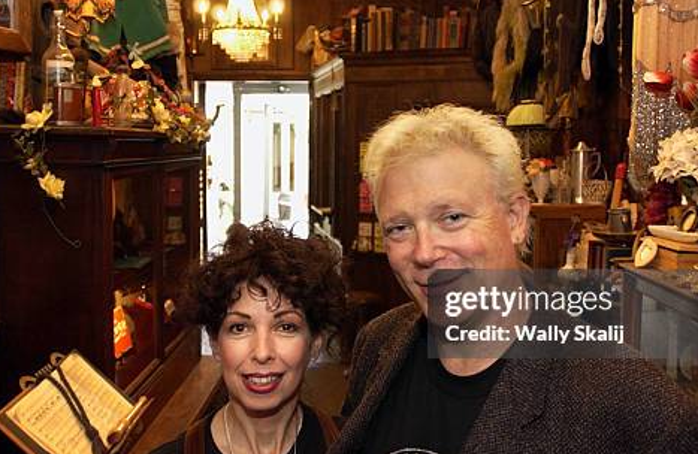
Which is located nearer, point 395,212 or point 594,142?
point 395,212

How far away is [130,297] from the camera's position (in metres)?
2.74

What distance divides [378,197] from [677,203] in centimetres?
118

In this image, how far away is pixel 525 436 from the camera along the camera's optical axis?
84 cm

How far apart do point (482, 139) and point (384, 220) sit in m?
0.16

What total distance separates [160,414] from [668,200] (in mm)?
1869

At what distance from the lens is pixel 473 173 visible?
0.94 m

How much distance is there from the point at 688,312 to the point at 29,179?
6.22 feet

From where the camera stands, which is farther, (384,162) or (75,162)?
(75,162)

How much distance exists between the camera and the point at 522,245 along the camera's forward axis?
102 centimetres

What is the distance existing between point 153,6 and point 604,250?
7.02 ft

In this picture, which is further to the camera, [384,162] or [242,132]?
[242,132]

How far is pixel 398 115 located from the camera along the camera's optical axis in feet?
3.53

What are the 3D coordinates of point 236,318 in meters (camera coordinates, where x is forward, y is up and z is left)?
(1.25, -0.15, 0.18)

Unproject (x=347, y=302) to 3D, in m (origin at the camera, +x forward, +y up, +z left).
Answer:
(1.42, -0.14, 0.00)

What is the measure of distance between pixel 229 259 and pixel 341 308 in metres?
0.22

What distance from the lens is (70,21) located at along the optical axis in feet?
8.52

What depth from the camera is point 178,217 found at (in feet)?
11.1

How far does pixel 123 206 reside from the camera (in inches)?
102

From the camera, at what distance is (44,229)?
2.31m

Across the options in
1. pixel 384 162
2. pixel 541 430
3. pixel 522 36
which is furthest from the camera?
pixel 522 36

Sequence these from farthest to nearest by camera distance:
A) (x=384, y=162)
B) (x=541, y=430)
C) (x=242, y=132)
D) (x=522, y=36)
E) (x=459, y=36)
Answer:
1. (x=242, y=132)
2. (x=459, y=36)
3. (x=522, y=36)
4. (x=384, y=162)
5. (x=541, y=430)

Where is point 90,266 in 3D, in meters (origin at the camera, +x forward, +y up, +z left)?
(2.30, -0.12, 0.78)
